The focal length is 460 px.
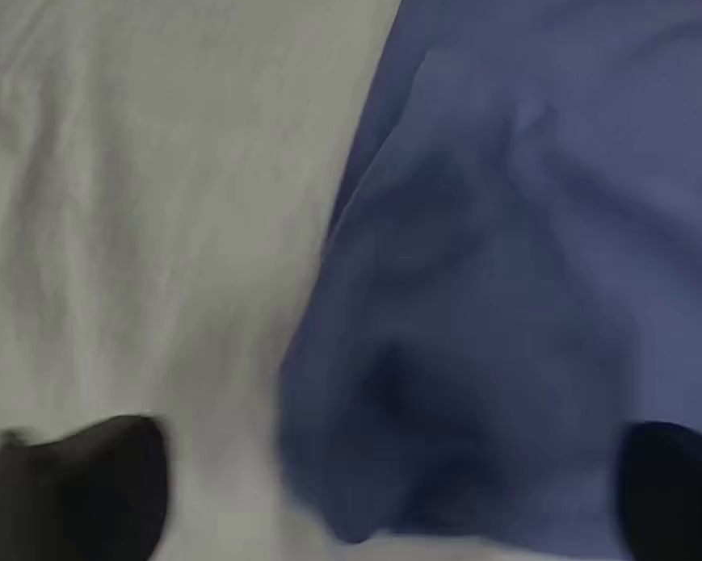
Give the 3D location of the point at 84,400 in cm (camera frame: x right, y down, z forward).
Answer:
(-9.4, 4.5, 14.5)

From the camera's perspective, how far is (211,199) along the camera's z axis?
0.166 m

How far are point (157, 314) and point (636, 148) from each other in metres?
0.209

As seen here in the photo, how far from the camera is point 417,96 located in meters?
0.178

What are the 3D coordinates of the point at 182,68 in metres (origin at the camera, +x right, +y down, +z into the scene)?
(-0.078, -0.092, 0.183)

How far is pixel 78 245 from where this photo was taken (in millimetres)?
158

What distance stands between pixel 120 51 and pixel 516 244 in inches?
7.87

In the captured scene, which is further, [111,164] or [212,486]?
[111,164]

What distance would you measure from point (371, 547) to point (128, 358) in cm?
10.3

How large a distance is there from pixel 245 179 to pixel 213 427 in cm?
8.9

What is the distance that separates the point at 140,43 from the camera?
7.39 inches

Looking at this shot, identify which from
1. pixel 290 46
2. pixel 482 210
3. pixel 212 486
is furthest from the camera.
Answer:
pixel 290 46

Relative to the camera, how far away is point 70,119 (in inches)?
6.88

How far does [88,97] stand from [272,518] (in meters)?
0.188

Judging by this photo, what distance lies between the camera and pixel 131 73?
0.182 m

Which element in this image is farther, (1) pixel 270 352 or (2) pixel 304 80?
(2) pixel 304 80

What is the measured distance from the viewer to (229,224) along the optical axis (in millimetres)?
163

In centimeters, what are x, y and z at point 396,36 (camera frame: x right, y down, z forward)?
(1.9, -11.1, 18.9)

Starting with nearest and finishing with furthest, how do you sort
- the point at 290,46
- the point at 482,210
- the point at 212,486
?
the point at 212,486, the point at 482,210, the point at 290,46

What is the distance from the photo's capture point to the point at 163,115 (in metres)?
0.176

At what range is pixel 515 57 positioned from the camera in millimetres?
185

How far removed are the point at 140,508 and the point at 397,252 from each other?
0.116 m

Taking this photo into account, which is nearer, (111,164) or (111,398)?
(111,398)
